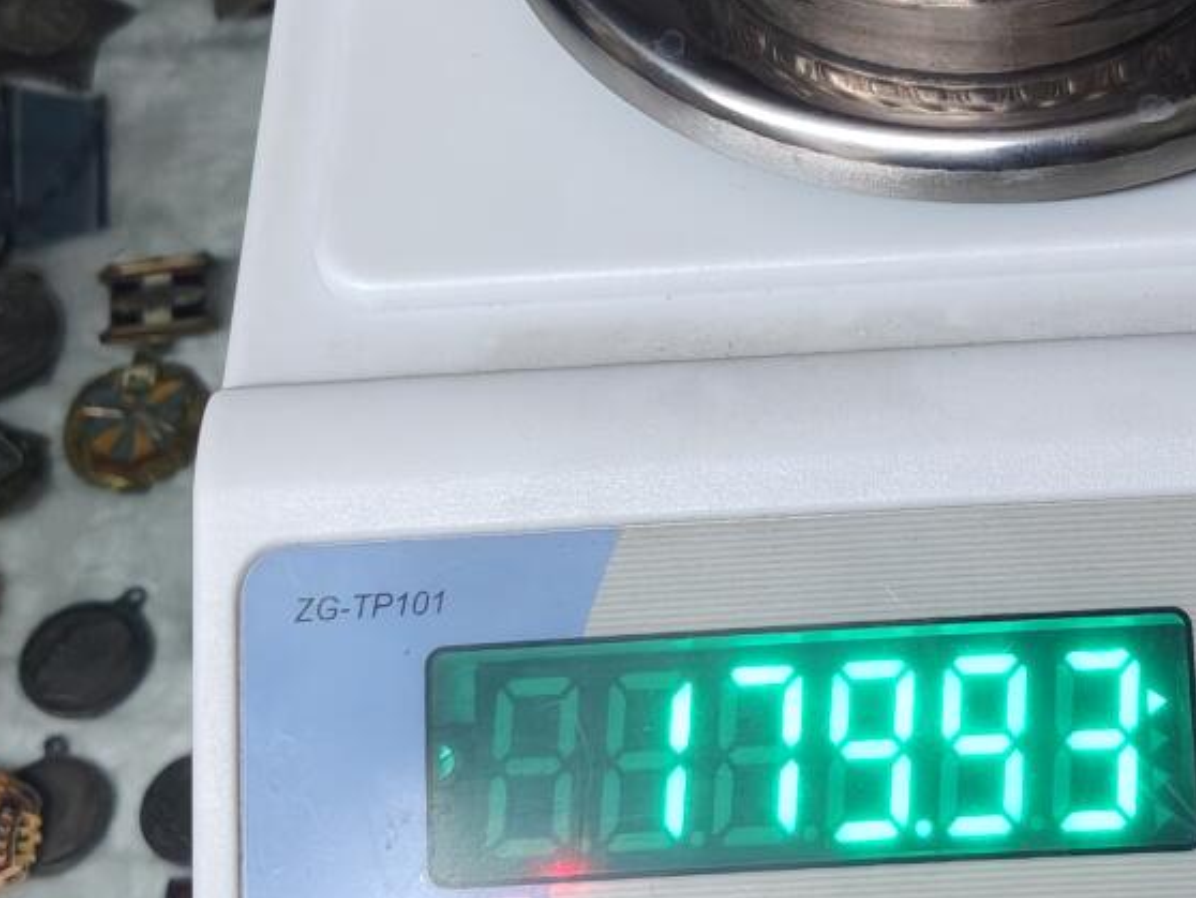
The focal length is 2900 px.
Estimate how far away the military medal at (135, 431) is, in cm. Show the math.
Edges: (63, 422), (201, 422)
True span: about 3.4 cm
Apparent span = 201 - 63 = 138 px
Depth = focal length * true span / apparent span = 2900 * 3.4 / 138 = 71.4 cm
